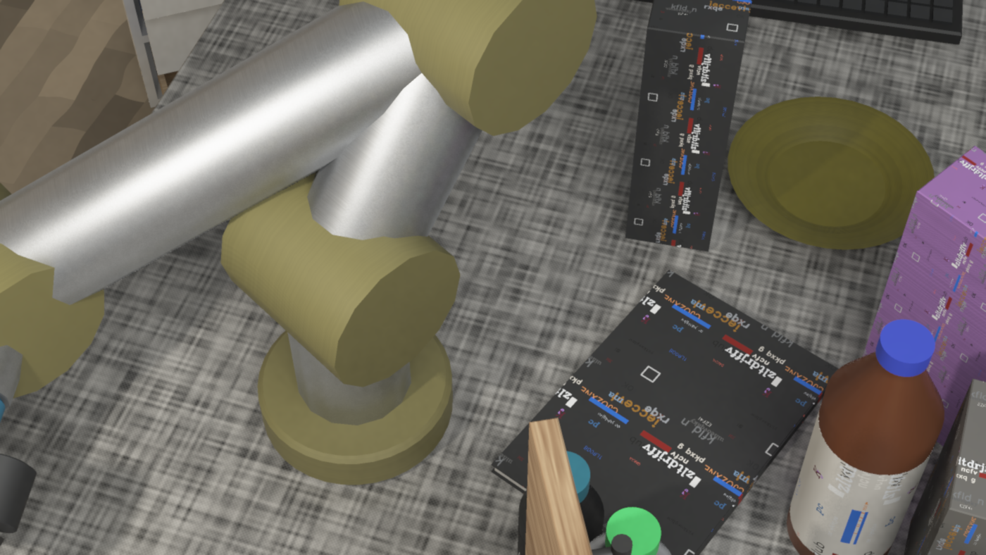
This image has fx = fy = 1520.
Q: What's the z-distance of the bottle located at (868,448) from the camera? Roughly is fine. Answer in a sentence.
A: Its depth is about 87 cm.
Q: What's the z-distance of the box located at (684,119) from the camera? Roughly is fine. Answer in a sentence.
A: Its depth is about 105 cm.
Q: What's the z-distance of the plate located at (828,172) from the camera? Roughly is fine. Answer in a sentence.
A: Its depth is about 120 cm.
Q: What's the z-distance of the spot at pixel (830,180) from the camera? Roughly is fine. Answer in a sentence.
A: Its depth is about 119 cm.
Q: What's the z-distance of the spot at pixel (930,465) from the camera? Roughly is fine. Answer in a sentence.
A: Its depth is about 104 cm.
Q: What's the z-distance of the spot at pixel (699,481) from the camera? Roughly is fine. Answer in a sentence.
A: Its depth is about 102 cm.
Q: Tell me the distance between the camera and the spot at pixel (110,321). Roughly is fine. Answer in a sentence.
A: It's about 112 cm away.
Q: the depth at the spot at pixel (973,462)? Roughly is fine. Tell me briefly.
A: About 84 cm.
